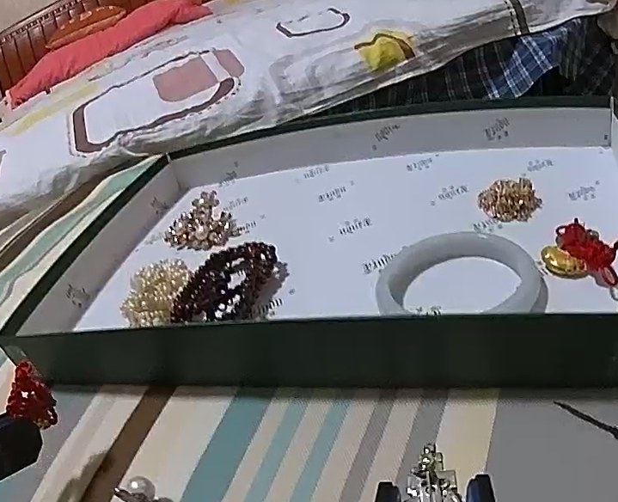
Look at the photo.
The distance from the camera to point [51, 9] exceeds that to point [292, 261] by 1944 millimeters.
Of the two, point [339, 123] and point [363, 380], the one nearest the camera is point [363, 380].
Along the camera's viewing axis, point [376, 81] is 728 millimeters out.
The distance between the lens and point [498, 199] is 265 millimeters.
The depth at point [3, 368] is 297 millimeters.
The distance separating point [498, 199] and point [292, 261] is roughly 113 millimeters.
Straight-line distance, point [376, 81] to point [51, 9]: 2301 millimeters.
